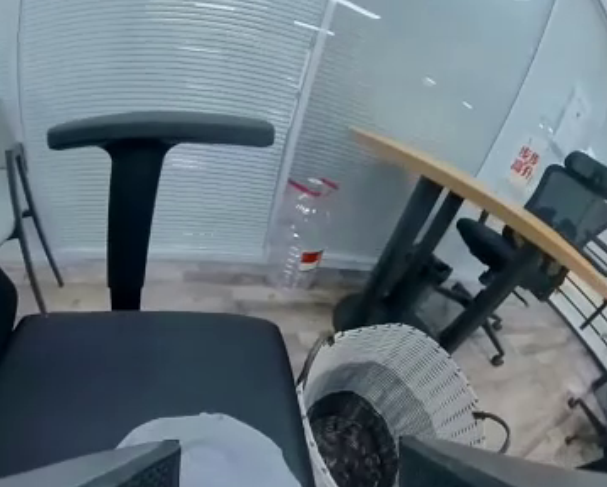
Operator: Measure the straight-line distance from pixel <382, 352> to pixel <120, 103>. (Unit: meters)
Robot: That's roughly 1.197 meters.
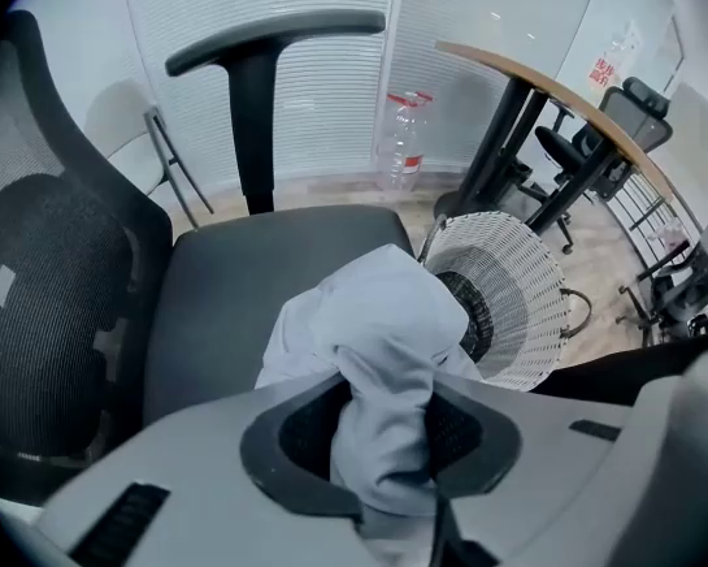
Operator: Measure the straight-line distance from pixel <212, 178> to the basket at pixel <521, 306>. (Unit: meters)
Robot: That's roughly 1.537 meters.
